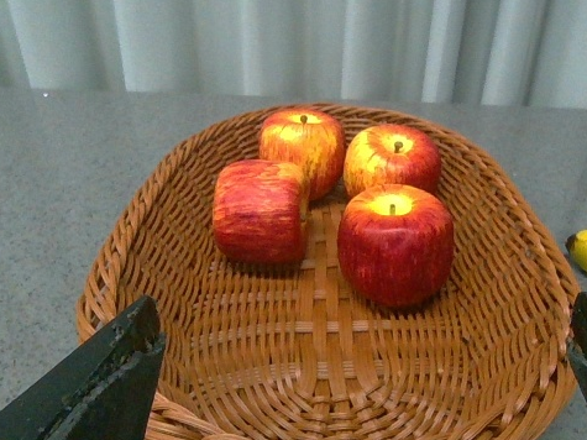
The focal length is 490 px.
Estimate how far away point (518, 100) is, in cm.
67.0
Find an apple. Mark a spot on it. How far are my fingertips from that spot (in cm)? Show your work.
Where the fingertips would meet: pixel (355, 301), depth ~ 10.2 cm
Apple: pixel (396, 236), depth ~ 26.0 cm
Ahead = object depth - fingertip depth = 26.0 - 10.2 = 15.8 cm
Right of the fingertips ~ 3.5 cm
Down from the fingertips ~ -0.1 cm
Straight-line distance = sqrt(ahead**2 + right**2 + down**2) = sqrt(15.8**2 + 3.5**2 + (-0.1)**2) = 16.2 cm
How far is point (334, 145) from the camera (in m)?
0.37
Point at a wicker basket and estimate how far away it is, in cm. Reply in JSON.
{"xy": [294, 382], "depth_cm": 25.2}
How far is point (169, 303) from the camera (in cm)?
27.6
